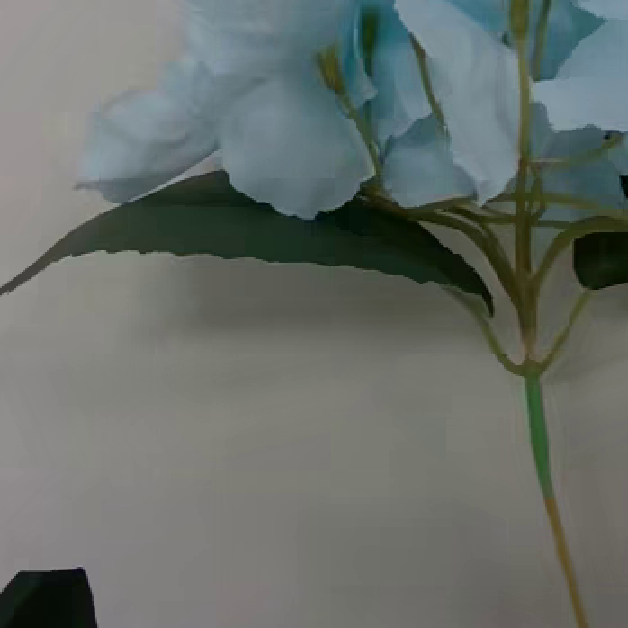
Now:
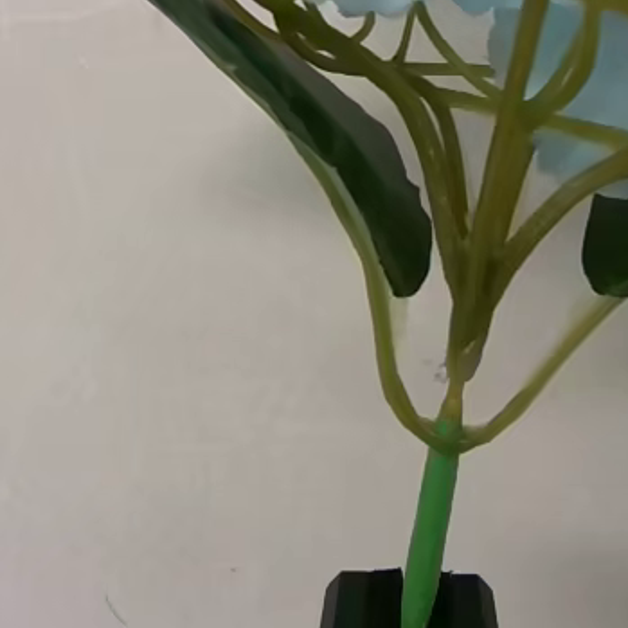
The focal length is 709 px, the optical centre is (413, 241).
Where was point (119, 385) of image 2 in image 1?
out of view
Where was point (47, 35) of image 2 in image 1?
out of view
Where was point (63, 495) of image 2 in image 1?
out of view
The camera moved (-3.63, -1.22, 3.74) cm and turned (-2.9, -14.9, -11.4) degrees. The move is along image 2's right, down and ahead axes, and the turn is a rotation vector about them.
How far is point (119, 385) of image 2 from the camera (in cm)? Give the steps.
Same point in image 1: out of view, so can't triangulate
Depth ≈ 20.2 cm
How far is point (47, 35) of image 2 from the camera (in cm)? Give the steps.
Same point in image 1: out of view, so can't triangulate
Depth ≈ 19.3 cm
